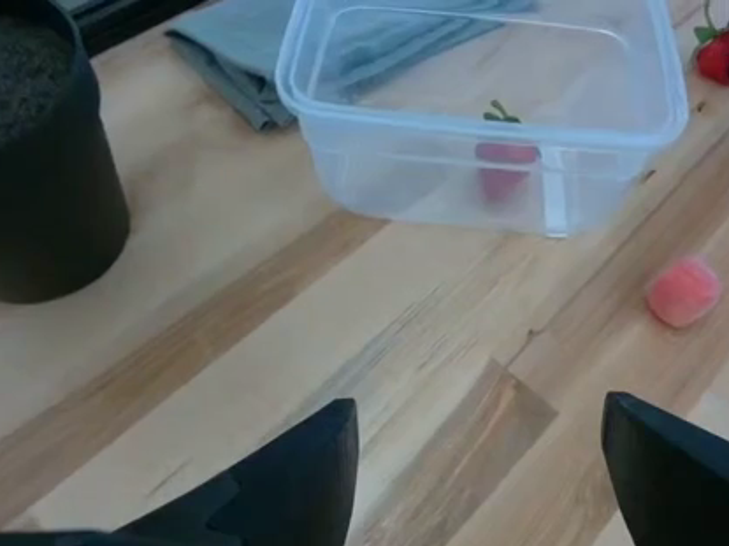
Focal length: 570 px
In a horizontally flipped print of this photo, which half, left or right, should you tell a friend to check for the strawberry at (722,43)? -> left
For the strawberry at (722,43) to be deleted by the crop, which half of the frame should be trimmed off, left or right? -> right
